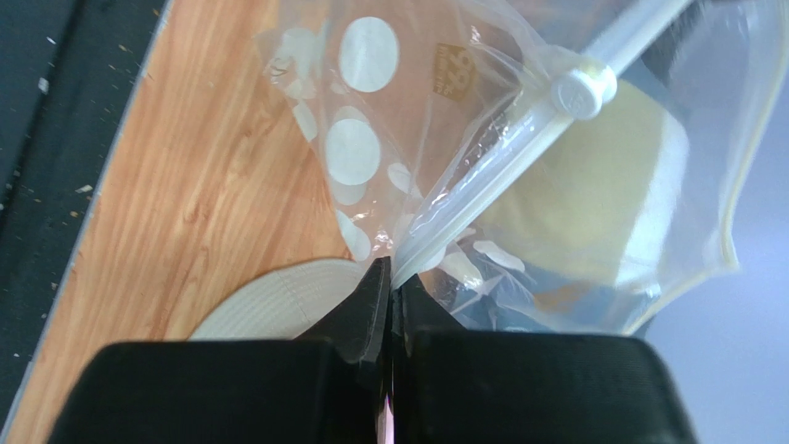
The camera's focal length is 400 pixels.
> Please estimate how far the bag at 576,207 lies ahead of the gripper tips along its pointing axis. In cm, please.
18.3
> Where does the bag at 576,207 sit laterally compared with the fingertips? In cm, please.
right by 18.9
